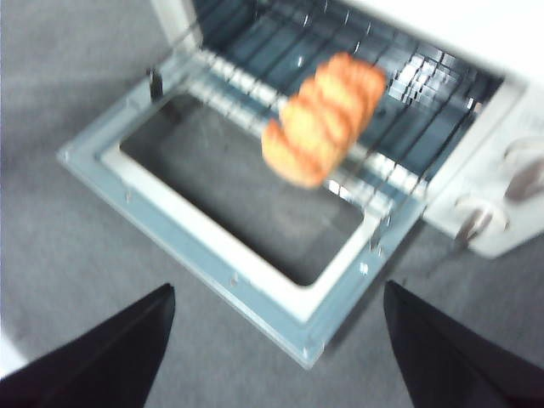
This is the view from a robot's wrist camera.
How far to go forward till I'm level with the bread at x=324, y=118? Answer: about 6.3 in
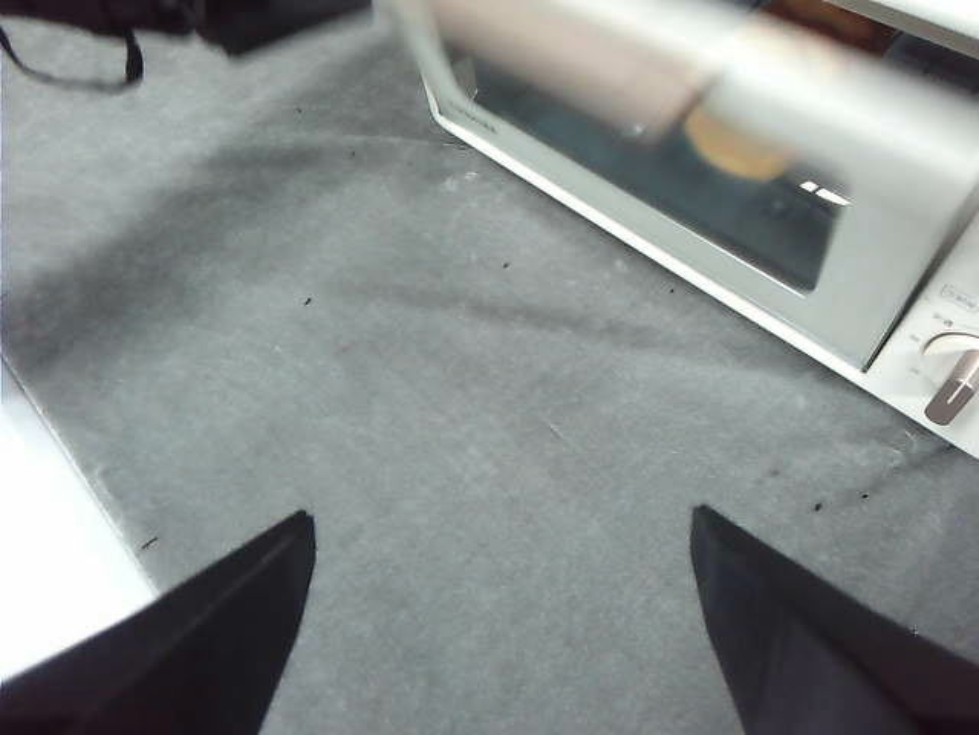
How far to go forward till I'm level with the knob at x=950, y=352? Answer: about 5.7 in
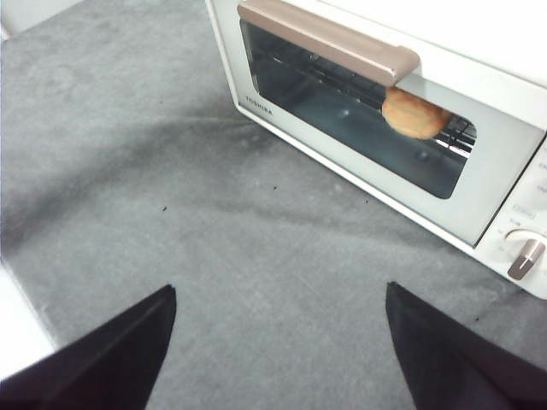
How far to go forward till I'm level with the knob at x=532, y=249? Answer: about 4.9 in
